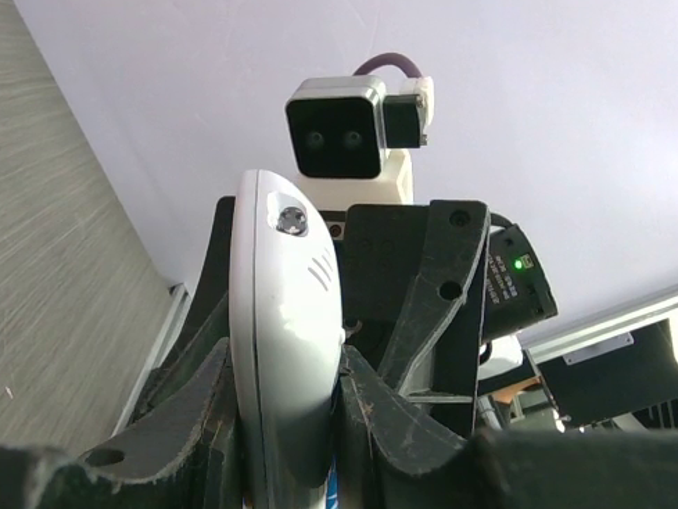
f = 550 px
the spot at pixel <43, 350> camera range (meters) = 0.393
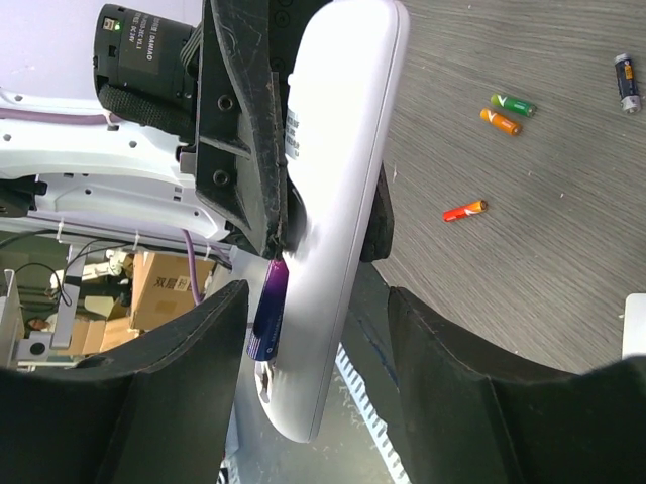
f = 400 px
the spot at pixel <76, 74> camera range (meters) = 0.591
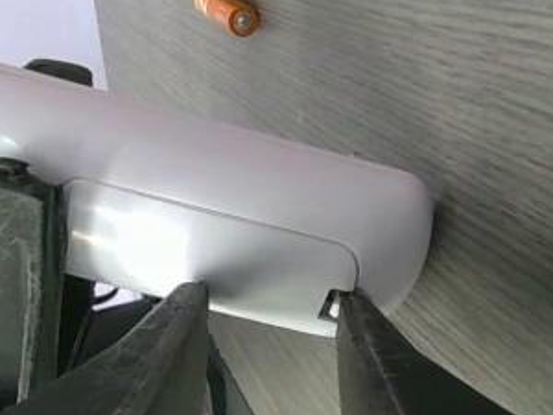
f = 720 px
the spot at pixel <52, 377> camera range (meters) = 0.158
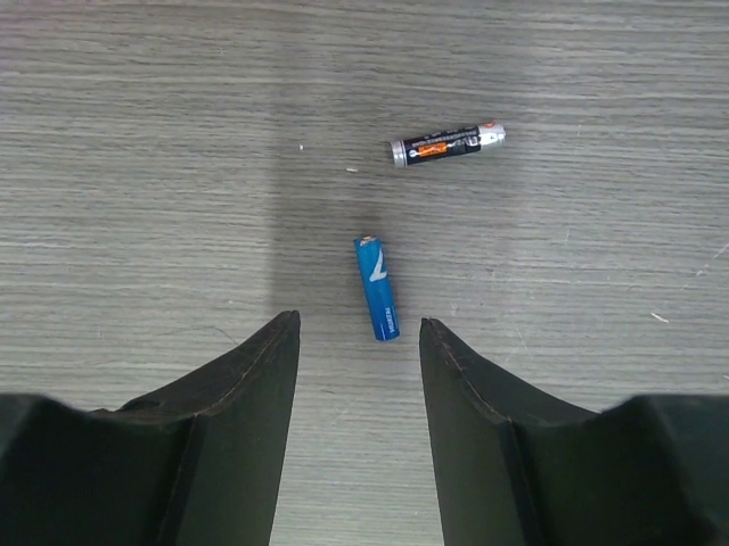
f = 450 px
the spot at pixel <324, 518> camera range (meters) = 0.207
